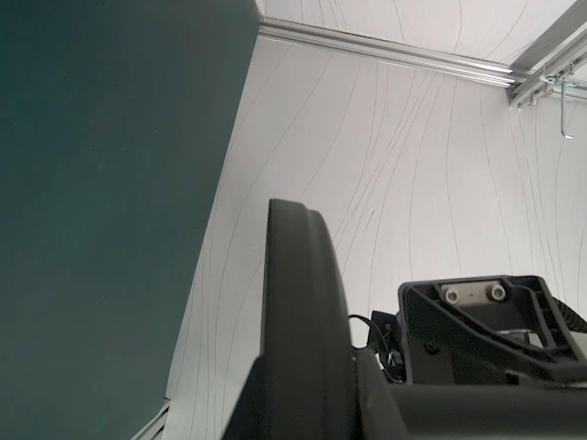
From the camera, how far is the point at (301,380) (inches)? Reply in plain English.
Answer: The photo places the point at (301,380) at a depth of 2.9 in.
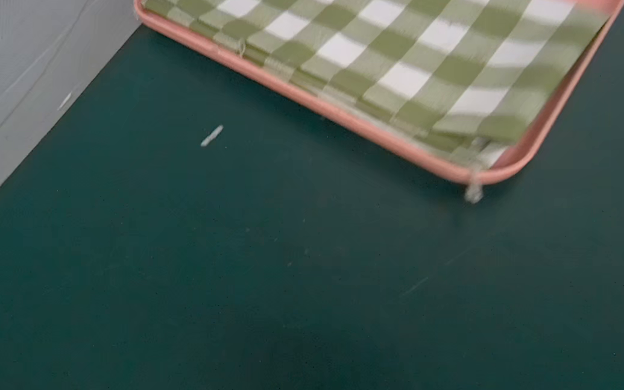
From the camera, how far is the point at (573,283) (inches)? Reply in plain English.
Answer: The photo places the point at (573,283) at a depth of 7.6 in.
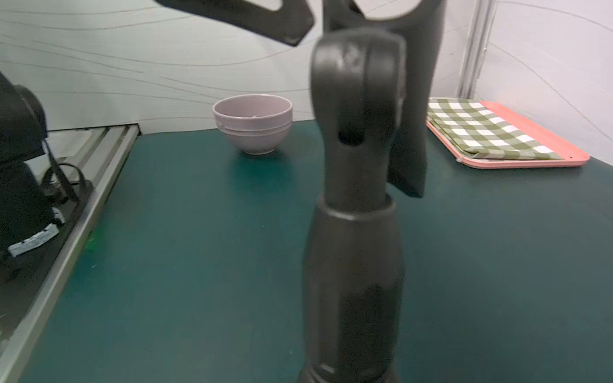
From the camera, how far is the point at (546,325) (inches)? Reply in plain English.
Answer: The photo places the point at (546,325) at a depth of 8.5 in.
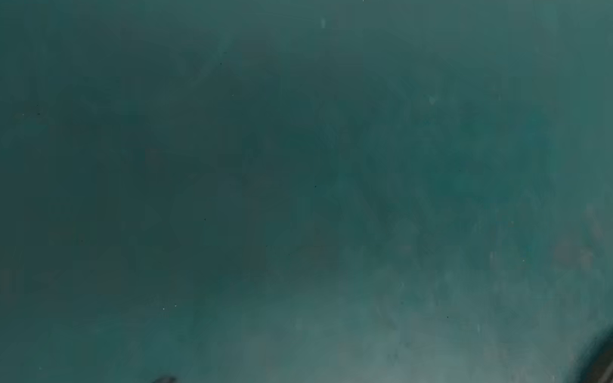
From the camera, how far is the point at (390,301) (inches)? Reply in plain English.
Answer: The photo places the point at (390,301) at a depth of 8.5 in.
